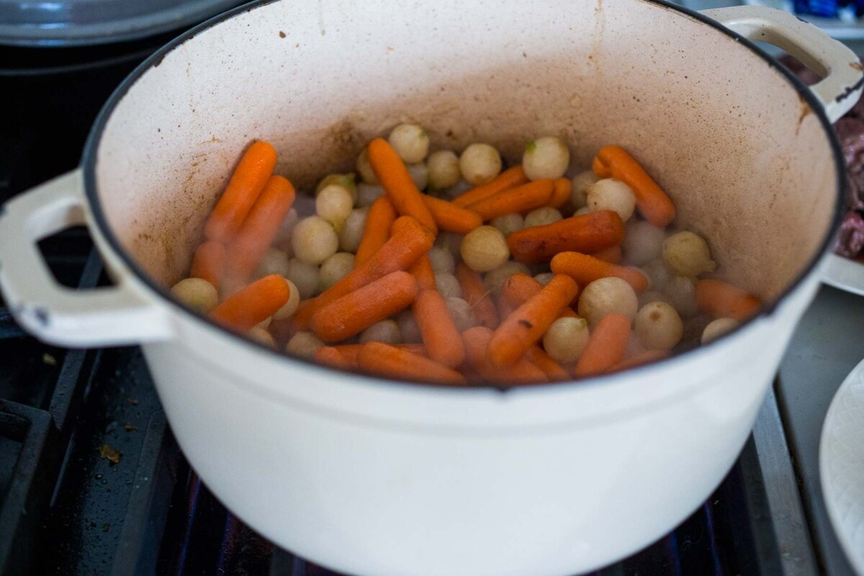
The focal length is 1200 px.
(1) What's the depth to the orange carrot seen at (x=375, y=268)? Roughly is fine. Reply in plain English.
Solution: That's 0.45 meters.
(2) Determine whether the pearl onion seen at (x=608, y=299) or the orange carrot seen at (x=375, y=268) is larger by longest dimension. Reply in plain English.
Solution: The bigger one is the orange carrot.
